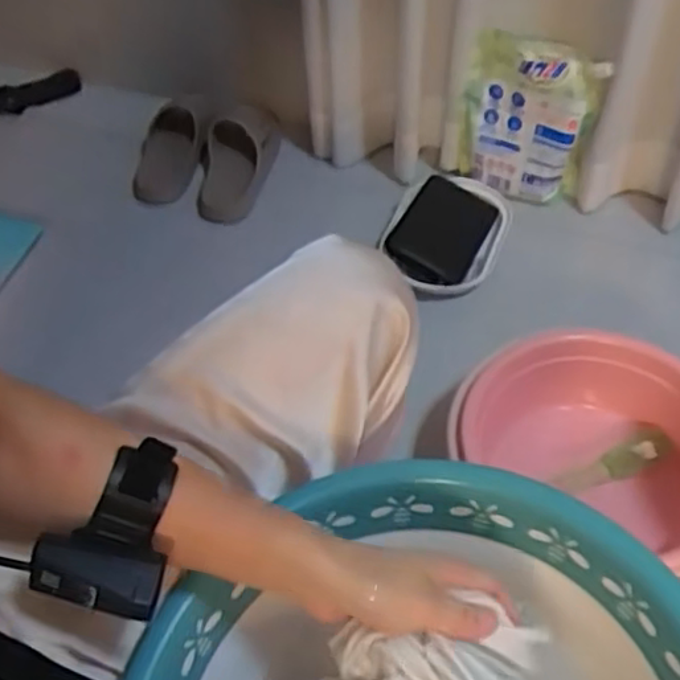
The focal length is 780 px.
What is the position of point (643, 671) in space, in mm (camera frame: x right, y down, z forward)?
(217, 236, 552)

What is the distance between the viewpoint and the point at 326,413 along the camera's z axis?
55.0 cm

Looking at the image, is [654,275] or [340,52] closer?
[654,275]

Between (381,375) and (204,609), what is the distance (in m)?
0.204

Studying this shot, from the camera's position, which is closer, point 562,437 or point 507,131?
point 562,437

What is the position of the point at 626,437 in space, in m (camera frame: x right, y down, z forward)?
(0.364, 0.123, 0.987)

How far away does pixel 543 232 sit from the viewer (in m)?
1.232

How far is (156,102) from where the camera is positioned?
1.524m

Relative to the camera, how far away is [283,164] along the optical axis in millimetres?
1384

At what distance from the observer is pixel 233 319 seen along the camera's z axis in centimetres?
54.5

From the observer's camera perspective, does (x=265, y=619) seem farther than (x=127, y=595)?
Yes

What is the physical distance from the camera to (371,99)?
4.316 feet

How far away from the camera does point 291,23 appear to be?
4.353ft

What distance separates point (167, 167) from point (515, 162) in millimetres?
600

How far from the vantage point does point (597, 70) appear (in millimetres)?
1113

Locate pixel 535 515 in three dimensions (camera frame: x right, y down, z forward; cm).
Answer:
(13.6, 12.2, 54.1)

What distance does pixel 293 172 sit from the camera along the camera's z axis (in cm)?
137.4

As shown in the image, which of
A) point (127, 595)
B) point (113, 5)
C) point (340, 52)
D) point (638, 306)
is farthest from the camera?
point (113, 5)

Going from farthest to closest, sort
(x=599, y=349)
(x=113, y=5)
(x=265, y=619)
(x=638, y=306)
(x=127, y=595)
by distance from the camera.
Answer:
(x=113, y=5), (x=638, y=306), (x=599, y=349), (x=265, y=619), (x=127, y=595)

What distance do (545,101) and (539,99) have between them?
0.011 metres

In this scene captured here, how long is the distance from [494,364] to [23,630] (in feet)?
2.232

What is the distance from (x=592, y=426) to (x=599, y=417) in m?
0.016

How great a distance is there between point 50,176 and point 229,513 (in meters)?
1.091
